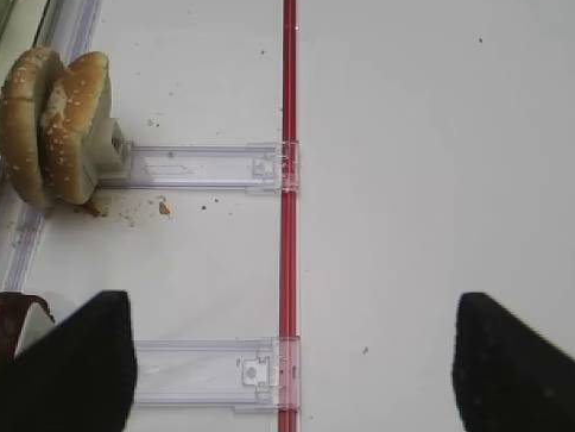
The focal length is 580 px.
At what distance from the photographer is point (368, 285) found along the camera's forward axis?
35.7cm

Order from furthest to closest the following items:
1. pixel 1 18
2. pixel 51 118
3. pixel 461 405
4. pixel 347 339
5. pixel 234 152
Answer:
pixel 1 18, pixel 234 152, pixel 347 339, pixel 51 118, pixel 461 405

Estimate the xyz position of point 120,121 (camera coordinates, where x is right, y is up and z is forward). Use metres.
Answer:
(-0.120, 0.068, 0.415)

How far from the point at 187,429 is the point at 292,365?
2.53 inches

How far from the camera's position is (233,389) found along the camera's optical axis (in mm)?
326

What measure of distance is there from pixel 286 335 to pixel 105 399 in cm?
24.1

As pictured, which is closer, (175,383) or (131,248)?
(175,383)

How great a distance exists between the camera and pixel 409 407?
1.060 ft

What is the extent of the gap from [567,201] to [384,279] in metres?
0.14

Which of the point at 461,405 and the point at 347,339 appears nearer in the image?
the point at 461,405

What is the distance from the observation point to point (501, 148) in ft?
1.34

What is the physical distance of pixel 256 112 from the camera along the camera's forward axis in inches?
16.55

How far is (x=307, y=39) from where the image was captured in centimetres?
45.7

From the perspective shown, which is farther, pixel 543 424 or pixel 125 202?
pixel 125 202

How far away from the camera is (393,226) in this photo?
0.38m

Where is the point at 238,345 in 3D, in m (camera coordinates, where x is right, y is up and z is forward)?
(-0.028, -0.074, 0.338)

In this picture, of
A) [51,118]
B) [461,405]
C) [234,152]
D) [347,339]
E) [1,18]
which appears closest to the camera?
[461,405]

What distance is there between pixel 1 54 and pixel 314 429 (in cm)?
35.6

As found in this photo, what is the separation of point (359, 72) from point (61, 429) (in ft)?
1.28

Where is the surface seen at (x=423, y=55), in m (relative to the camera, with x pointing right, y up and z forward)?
(0.107, 0.127, 0.450)

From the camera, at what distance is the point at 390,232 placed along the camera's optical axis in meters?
0.37

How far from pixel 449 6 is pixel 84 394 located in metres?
0.46

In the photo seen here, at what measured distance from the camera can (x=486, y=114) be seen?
1.383 feet
